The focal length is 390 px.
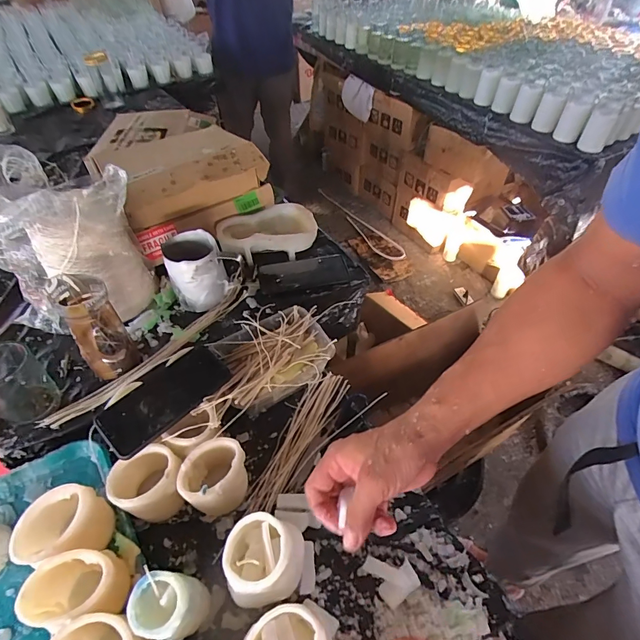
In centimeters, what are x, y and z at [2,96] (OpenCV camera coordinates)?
(-89.2, -62.6, 107.5)

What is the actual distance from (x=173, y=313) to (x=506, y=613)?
0.59 meters

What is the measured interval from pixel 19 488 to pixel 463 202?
1.75m

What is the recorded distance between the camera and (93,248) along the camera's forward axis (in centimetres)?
53.7

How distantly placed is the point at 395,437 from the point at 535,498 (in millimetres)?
457

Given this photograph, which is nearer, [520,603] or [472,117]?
[520,603]

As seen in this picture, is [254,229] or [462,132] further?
[462,132]

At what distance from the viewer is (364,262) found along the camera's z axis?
179.0cm

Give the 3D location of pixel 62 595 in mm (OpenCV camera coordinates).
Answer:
(-264, 282, 401)

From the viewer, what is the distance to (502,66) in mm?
1323

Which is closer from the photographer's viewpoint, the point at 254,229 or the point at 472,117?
the point at 254,229

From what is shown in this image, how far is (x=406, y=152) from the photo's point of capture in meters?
1.76

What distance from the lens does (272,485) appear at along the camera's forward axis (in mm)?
500

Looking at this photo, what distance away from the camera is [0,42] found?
3.906 feet

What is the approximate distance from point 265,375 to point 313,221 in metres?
0.33

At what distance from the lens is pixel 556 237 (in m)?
1.17

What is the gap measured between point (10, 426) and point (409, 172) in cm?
171.4

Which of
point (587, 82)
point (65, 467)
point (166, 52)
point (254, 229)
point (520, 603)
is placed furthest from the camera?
point (166, 52)

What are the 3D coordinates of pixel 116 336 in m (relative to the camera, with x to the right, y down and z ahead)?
(-0.298, 0.024, 0.567)

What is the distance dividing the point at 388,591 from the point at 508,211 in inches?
62.23

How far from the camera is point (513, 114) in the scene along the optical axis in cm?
125.8

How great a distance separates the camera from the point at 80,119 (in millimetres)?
1123

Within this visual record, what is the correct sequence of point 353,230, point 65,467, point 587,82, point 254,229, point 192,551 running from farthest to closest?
point 353,230 → point 587,82 → point 254,229 → point 65,467 → point 192,551
